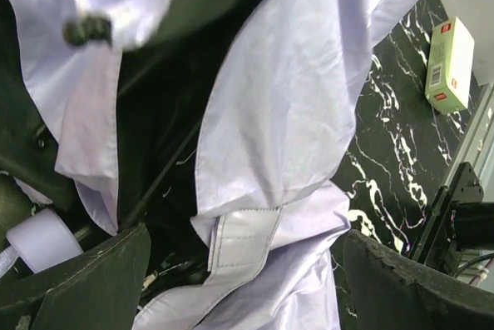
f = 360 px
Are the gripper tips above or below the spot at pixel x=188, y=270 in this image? above
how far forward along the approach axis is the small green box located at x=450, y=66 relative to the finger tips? about 33.0 centimetres
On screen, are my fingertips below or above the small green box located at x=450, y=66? below
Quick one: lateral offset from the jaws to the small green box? 25.7 centimetres to the right
